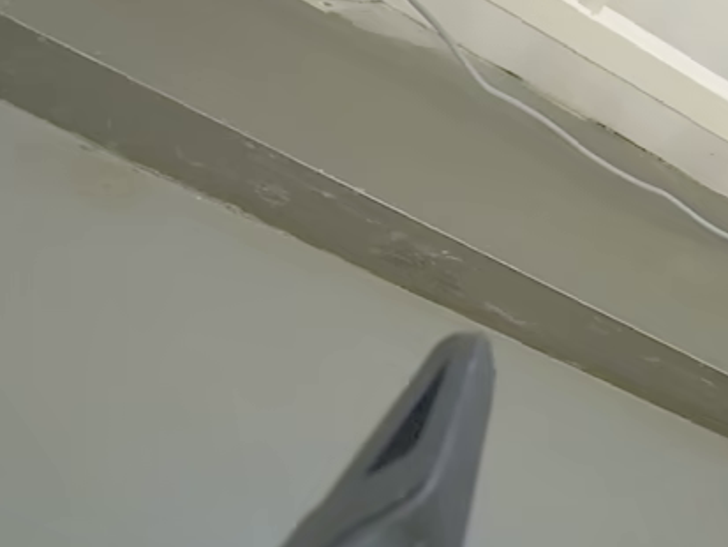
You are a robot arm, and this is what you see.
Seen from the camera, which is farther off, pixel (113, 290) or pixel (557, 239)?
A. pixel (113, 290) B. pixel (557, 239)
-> B
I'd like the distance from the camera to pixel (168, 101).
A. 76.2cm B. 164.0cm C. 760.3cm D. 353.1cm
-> A
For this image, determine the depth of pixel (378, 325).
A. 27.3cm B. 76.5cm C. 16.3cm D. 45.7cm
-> B
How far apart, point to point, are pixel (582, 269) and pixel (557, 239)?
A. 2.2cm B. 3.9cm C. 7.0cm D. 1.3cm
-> B
